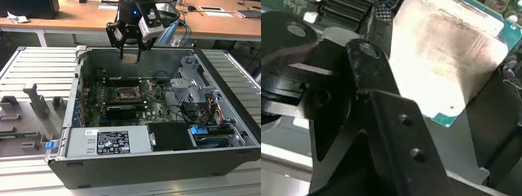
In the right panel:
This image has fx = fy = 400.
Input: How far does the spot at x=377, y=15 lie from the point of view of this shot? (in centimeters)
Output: 13.6 centimeters
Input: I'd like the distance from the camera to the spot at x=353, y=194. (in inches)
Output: 2.9 inches
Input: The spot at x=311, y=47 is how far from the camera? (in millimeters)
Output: 103 millimeters
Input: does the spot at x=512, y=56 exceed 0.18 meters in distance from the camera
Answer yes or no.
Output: yes
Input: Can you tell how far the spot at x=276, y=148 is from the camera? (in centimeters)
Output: 22.1 centimeters
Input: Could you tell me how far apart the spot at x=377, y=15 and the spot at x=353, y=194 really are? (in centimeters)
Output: 7.7 centimeters
